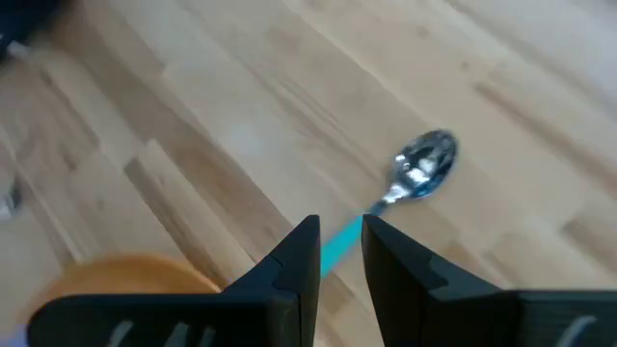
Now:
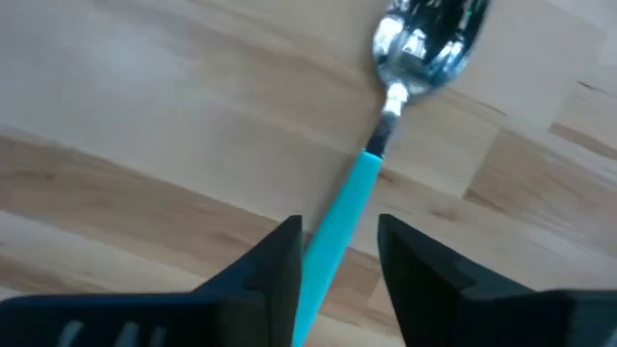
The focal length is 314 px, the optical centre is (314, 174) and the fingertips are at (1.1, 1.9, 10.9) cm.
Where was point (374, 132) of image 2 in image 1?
[374, 206]
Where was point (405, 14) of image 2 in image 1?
[409, 156]
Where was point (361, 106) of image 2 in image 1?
[373, 191]
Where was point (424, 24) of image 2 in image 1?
[423, 165]
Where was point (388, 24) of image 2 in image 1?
[401, 158]
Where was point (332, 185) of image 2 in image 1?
[339, 227]
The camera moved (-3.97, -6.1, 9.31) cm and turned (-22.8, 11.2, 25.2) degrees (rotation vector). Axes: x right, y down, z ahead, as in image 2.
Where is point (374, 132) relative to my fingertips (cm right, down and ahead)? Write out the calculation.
Match in image 1: (374, 206)
Lens distortion: small
Without the rotation = (374, 206) rotated by (22.8, -11.2, -25.2) degrees = (295, 66)
Parallax in x = 295 − 374 = -79 px
Pixels from centre = 295 − 314 = -19 px
Depth = (focal length × move right − pixels from centre × move ahead) ÷ parallax = (314 × (-3.97) − (-19) × 9.31) ÷ (-79) = (-1246.58 − (-176.89)) ÷ (-79) = -1069.69 ÷ (-79) = 13.5 cm
Right of the camera = (x − centre x) × depth ÷ focal length = (374 − 314) × 13.5 ÷ 314 = 2.6 cm
Down from the camera = (y − centre y) × depth ÷ focal length = (132 − 174) × 13.5 ÷ 314 = -1.8 cm
Offset = (right, down, depth) − fingertips = (2.6, -1.8, 13.5) − (1.1, 1.9, 10.9) = (1.5, -3.7, 2.6) cm
Between the fingers? no
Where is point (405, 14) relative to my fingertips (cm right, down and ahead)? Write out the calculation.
Match in image 1: (409, 156)
Lens distortion: small
Without the rotation = (409, 156) rotated by (22.8, -11.2, -25.2) degrees = (307, -3)
Parallax in x = 307 − 405 = -98 px
Pixels from centre = 307 − 314 = -7 px
Depth = (focal length × move right − pixels from centre × move ahead) ÷ parallax = (314 × (-3.97) − (-7) × 9.31) ÷ (-98) = (-1246.58 − (-65.17)) ÷ (-98) = -1181.41 ÷ (-98) = 12.1 cm
Right of the camera = (x − centre x) × depth ÷ focal length = (405 − 314) × 12.1 ÷ 314 = 3.5 cm
Down from the camera = (y − centre y) × depth ÷ focal length = (14 − 174) × 12.1 ÷ 314 = -6.2 cm
Offset = (right, down, depth) − fingertips = (3.5, -6.2, 12.1) − (1.1, 1.9, 10.9) = (2.4, -8.1, 1.2) cm
Between the fingers? no
